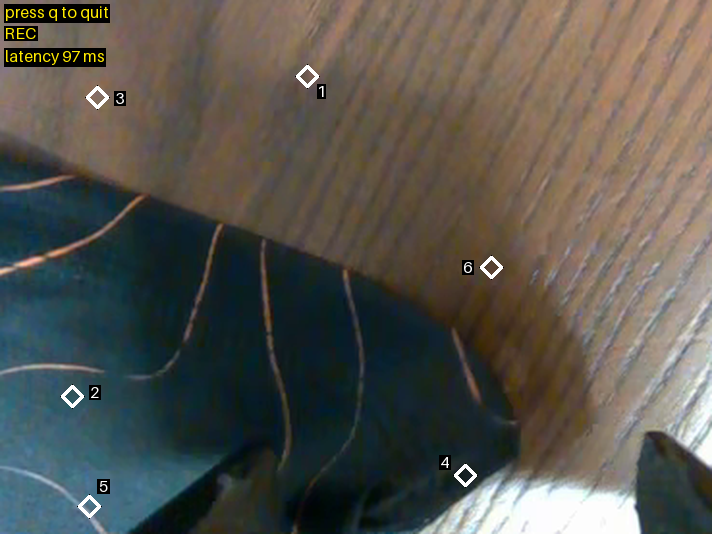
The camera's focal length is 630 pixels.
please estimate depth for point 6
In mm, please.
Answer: ~107 mm
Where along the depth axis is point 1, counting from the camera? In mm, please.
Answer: ~112 mm
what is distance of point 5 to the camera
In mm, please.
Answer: ~131 mm
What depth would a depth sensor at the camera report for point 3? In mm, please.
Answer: ~123 mm
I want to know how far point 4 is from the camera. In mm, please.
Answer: ~110 mm
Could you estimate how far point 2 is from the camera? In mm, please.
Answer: ~127 mm
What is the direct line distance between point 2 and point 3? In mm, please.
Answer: ~56 mm
